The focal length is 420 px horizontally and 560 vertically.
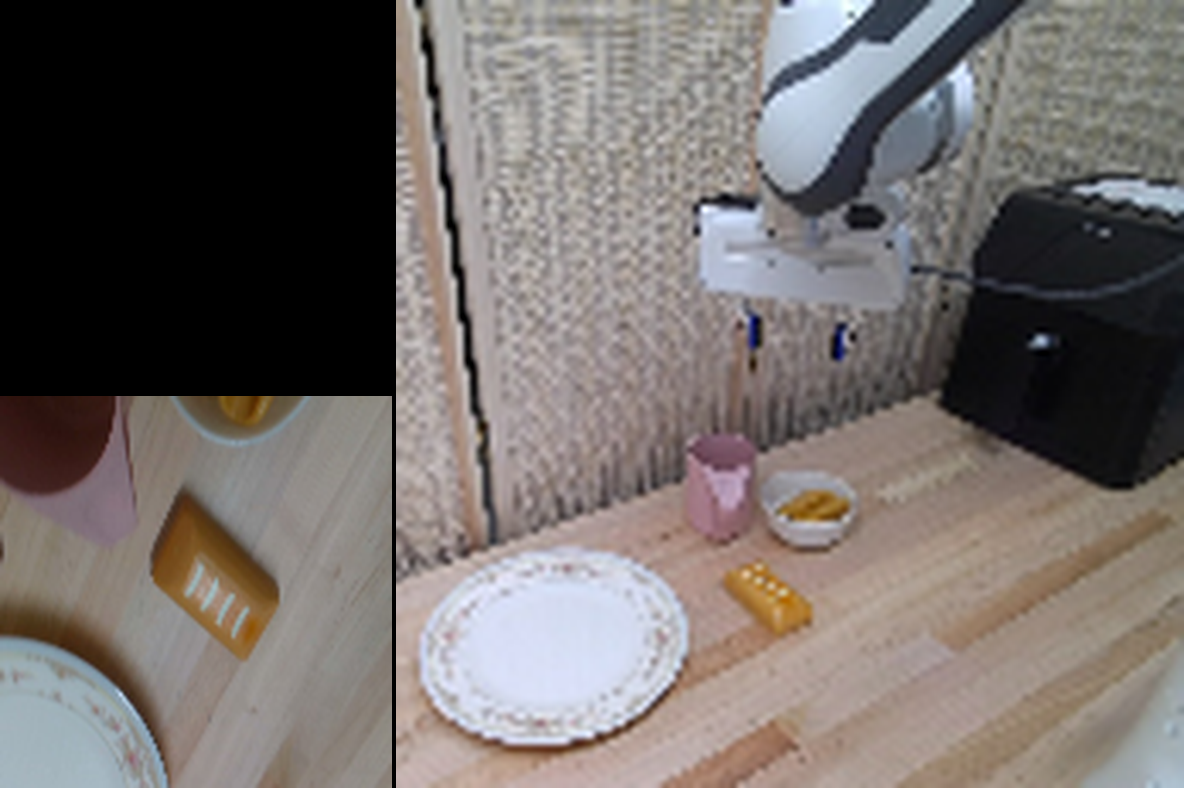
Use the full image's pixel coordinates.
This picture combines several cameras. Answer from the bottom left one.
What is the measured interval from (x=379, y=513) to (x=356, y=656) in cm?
8.6

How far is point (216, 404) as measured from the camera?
10.29 inches

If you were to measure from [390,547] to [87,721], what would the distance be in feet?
0.804

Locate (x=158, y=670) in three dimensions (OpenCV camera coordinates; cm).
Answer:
(-2.9, 4.6, 33.0)

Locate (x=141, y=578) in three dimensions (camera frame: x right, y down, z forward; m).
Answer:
(-0.040, -0.007, 0.307)

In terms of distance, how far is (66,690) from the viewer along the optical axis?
0.316 meters

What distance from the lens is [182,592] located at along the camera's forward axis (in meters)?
0.284

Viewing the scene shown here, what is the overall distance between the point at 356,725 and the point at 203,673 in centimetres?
13.2

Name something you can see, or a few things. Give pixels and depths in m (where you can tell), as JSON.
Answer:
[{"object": "floral plate", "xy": [49, 735], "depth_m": 0.333}, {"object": "pink cup", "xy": [56, 445]}, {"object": "orange block", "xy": [216, 578], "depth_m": 0.282}]

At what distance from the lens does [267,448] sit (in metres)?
0.282

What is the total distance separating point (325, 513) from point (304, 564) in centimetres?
3.1

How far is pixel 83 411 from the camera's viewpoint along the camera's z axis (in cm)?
27.5

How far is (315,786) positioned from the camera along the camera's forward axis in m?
0.369

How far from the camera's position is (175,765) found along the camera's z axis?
0.359 meters

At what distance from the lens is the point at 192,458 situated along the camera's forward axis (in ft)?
0.928
